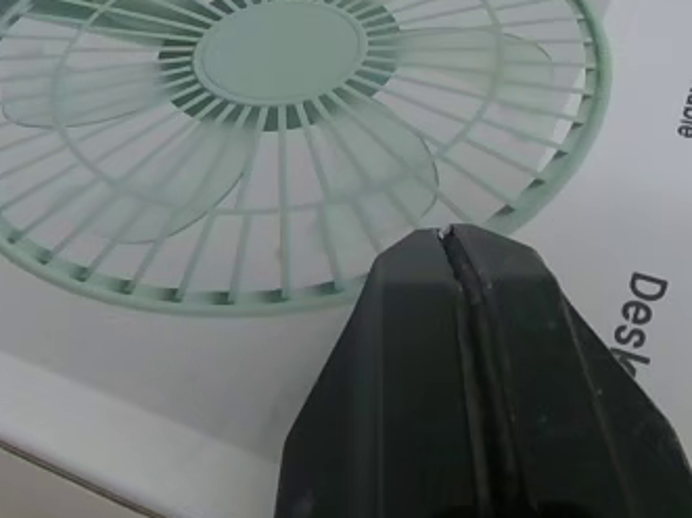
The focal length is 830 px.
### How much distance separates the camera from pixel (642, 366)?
approximately 0.094 m

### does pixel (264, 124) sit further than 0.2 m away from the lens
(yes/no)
no

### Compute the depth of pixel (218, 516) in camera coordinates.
approximately 0.087 m

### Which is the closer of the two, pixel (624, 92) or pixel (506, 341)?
pixel (506, 341)

